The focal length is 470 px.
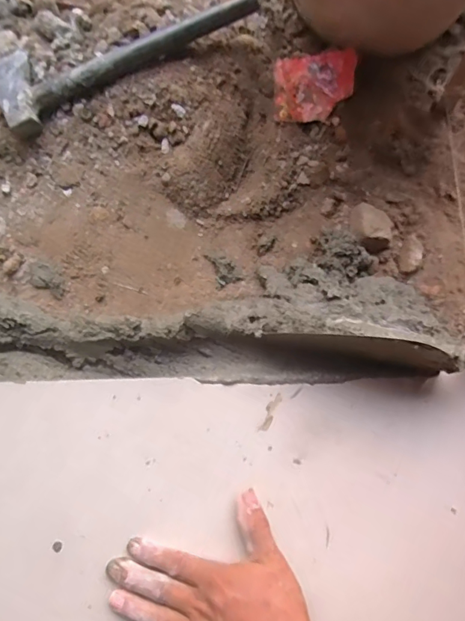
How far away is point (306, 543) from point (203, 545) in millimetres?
85

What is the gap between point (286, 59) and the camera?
1.654 feet

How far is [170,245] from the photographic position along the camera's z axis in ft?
1.609

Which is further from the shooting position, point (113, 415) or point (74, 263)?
point (74, 263)

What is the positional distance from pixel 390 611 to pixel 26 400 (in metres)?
0.351

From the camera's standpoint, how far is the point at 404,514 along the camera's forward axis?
389 millimetres

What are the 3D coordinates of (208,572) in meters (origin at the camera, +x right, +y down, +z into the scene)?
(-0.019, 0.201, 0.361)

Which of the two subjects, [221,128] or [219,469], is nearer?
[219,469]

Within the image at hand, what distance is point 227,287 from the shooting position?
1.566 feet

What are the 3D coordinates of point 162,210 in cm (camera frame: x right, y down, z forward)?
(-7.2, -10.3, 49.2)

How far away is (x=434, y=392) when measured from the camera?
1.334 ft

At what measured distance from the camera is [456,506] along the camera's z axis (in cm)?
38.8

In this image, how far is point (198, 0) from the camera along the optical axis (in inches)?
21.04

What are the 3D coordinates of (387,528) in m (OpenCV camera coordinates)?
(0.129, 0.181, 0.388)

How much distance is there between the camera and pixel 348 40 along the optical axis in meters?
0.502

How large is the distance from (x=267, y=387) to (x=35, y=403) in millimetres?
205

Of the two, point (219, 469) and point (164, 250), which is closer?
point (219, 469)

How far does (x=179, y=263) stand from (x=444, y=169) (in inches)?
11.48

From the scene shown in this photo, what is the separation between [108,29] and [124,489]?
0.459 m

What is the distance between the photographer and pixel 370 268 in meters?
0.471

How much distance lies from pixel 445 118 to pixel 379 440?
1.124ft
